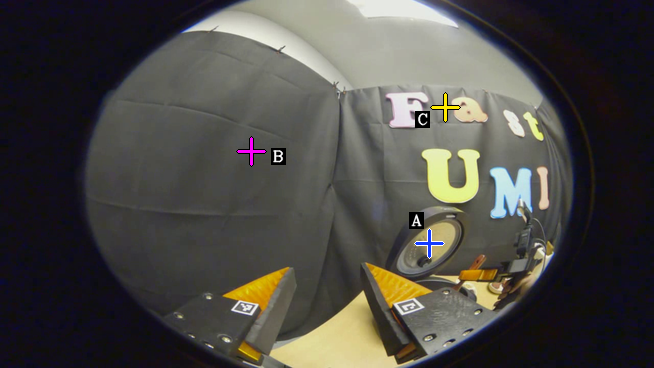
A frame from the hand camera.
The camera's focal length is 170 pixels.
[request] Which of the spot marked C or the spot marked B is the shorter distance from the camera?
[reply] Going with the spot marked B.
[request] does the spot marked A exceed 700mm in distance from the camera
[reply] Nope
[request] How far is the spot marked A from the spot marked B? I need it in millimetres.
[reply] Straight line: 752mm.
